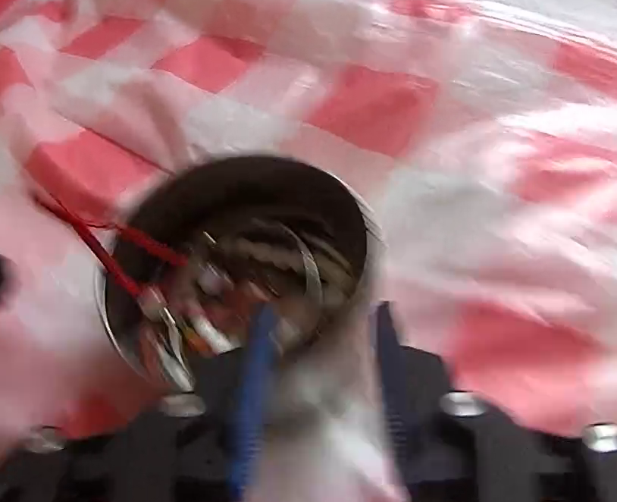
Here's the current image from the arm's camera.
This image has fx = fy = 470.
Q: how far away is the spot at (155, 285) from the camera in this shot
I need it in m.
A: 0.179m
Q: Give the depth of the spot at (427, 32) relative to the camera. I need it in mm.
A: 253mm
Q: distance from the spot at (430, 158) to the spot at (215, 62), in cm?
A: 14.6cm
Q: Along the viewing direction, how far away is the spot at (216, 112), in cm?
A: 23.9cm
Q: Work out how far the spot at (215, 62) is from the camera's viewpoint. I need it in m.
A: 0.266m
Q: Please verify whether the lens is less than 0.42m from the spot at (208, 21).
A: yes
